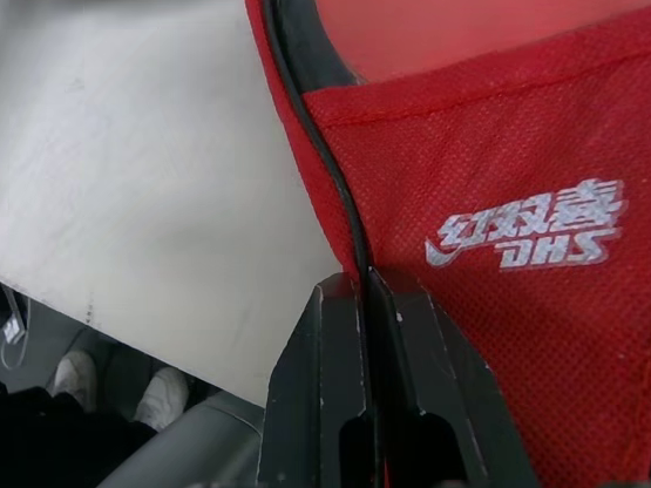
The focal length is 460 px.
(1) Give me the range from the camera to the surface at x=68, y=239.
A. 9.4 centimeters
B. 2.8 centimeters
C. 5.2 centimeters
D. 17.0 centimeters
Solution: D
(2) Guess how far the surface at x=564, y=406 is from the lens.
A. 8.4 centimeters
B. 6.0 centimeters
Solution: A
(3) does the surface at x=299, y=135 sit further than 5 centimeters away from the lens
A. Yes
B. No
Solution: A
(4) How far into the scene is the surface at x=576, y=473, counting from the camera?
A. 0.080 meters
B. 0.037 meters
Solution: A
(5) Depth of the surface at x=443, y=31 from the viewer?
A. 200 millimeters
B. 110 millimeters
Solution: B
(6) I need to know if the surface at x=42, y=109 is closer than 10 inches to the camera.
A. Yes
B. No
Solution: A
